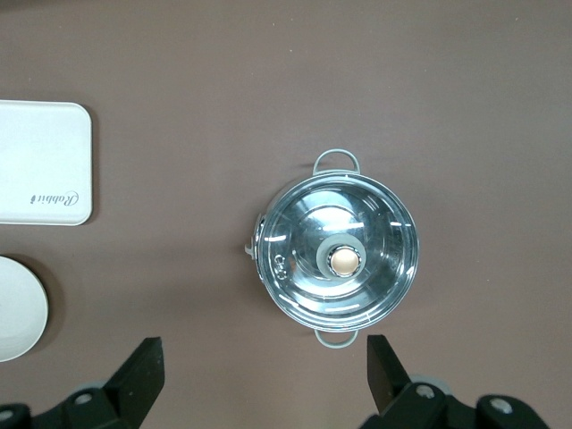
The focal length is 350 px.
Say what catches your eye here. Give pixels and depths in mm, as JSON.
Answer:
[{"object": "plate", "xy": [16, 309], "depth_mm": 641}]

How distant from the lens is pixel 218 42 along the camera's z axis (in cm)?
61.4

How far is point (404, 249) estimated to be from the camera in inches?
21.09

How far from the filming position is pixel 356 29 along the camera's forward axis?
0.62 m

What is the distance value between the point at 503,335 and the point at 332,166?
1.544 feet

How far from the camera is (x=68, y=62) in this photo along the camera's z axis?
61.2 cm

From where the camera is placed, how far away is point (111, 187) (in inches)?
24.87

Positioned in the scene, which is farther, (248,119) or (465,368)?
(465,368)

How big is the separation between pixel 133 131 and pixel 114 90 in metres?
0.08

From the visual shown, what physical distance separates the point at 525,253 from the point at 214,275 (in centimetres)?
59.2

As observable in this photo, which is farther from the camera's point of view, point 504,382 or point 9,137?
point 504,382

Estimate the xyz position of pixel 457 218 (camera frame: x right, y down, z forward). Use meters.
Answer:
(0.318, 0.005, 0.647)

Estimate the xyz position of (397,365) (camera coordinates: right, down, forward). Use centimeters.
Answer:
(3.8, 5.3, 12.1)

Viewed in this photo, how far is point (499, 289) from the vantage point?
66.0cm

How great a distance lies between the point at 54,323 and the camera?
652 millimetres

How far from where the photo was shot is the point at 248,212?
25.19 inches

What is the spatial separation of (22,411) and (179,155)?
571 mm

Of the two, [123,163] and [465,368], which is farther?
[465,368]
